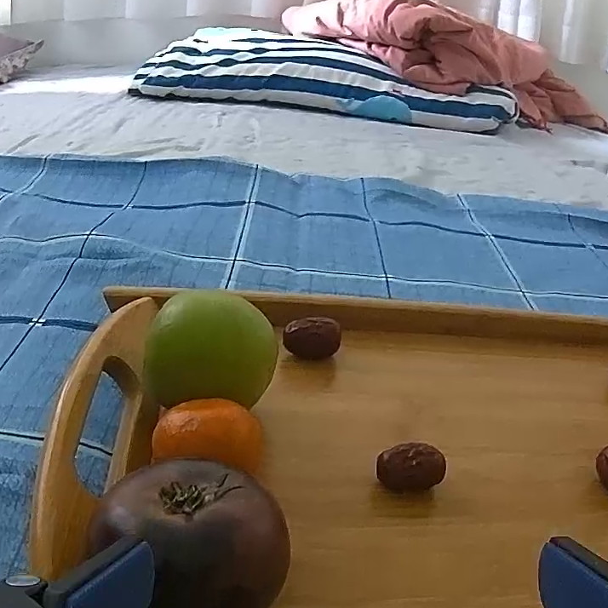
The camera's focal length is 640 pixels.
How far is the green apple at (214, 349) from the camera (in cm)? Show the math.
Actual span ~ 5.8 cm
Opposite edges: (144, 349), (277, 349)
Apparent span = 277 - 144 = 133 px
Distance = focal length * actual span / apparent span = 640 * 5.8 / 133 = 27.9 cm
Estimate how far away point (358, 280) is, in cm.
45.2
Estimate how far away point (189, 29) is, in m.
1.417
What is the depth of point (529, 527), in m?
0.262
